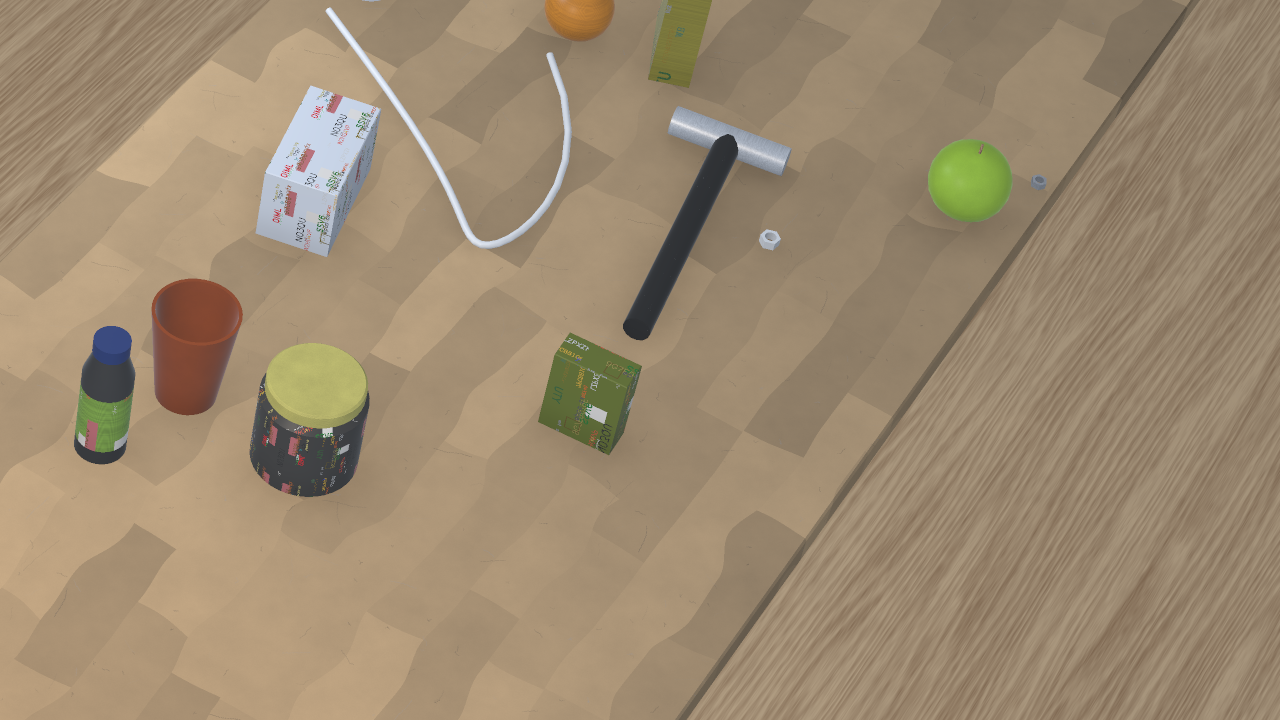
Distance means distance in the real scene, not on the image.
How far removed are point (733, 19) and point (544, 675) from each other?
0.822 meters

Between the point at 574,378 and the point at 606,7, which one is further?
the point at 606,7

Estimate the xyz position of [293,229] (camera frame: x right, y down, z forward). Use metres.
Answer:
(-0.296, -0.112, 3.182)

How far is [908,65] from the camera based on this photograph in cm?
350.4

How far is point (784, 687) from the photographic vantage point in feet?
12.324

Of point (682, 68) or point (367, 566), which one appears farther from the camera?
point (682, 68)

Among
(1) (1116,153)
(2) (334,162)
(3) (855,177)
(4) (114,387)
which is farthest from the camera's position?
(1) (1116,153)

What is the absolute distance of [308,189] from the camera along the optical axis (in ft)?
10.315

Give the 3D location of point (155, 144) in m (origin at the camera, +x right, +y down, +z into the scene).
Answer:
(-0.423, -0.188, 3.249)

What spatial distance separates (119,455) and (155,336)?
101mm

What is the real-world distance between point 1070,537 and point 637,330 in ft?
3.056

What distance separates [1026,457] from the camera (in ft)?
13.239

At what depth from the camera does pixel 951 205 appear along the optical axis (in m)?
3.336

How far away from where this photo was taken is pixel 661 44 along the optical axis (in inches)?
133.47

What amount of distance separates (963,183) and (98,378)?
0.835 m

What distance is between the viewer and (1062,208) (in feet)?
14.158

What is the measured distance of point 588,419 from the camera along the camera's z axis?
308.2 cm
